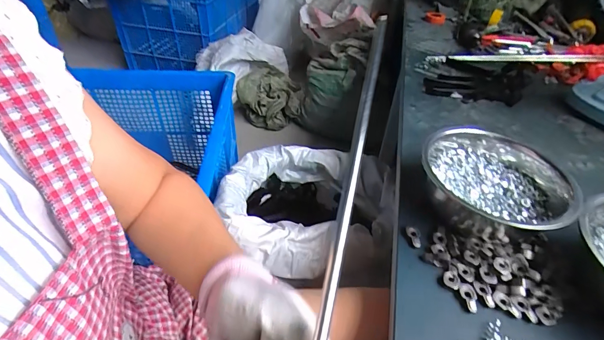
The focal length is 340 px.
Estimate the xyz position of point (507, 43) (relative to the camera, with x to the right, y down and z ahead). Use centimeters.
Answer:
(49.1, -30.3, 80.3)

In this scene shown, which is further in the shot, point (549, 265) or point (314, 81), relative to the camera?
point (314, 81)

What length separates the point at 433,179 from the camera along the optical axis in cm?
40.4

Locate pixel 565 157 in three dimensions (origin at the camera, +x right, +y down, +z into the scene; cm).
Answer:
(43.0, -2.1, 54.8)

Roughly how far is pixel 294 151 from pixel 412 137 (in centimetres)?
29.3

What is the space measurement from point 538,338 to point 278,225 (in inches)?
14.94

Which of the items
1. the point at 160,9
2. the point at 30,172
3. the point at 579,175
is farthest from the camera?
the point at 160,9

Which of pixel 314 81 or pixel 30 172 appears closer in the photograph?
pixel 30 172

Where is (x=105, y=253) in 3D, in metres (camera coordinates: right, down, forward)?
(-0.141, 0.060, 0.241)

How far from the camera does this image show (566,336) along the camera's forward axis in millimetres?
342

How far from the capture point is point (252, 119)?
1.582 m

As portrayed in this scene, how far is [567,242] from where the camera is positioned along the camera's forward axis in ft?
1.349

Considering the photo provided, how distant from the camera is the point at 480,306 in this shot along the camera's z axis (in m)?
0.358

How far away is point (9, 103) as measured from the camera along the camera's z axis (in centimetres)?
18.0

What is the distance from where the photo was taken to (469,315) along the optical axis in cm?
35.2

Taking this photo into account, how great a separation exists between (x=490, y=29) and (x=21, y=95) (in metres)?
1.001

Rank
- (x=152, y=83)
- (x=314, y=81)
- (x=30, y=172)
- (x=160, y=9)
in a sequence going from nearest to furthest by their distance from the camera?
(x=30, y=172) < (x=152, y=83) < (x=314, y=81) < (x=160, y=9)

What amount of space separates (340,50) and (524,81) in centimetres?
82.4

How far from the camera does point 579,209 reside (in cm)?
36.9

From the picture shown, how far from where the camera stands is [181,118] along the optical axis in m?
0.999

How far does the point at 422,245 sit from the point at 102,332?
1.115ft

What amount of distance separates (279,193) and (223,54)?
1.035 meters

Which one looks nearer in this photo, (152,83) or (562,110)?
(562,110)
